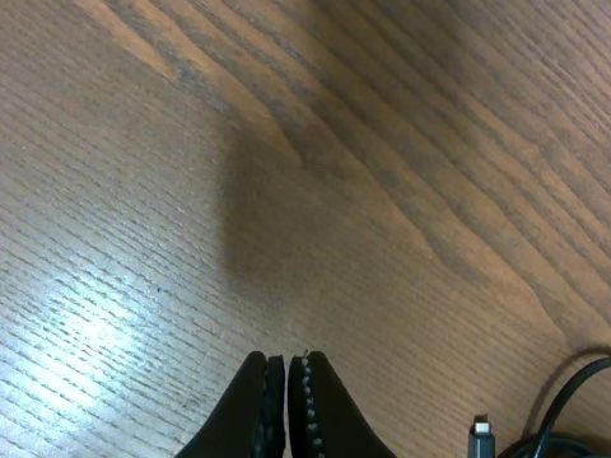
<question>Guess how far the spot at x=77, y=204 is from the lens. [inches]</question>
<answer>6 inches</answer>
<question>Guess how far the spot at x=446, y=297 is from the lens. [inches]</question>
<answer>8 inches</answer>
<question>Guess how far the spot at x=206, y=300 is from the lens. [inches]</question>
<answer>7 inches</answer>
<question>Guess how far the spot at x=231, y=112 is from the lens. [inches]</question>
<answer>7 inches</answer>
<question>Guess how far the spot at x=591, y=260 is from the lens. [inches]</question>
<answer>8 inches</answer>
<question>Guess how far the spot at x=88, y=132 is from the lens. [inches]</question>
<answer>6 inches</answer>
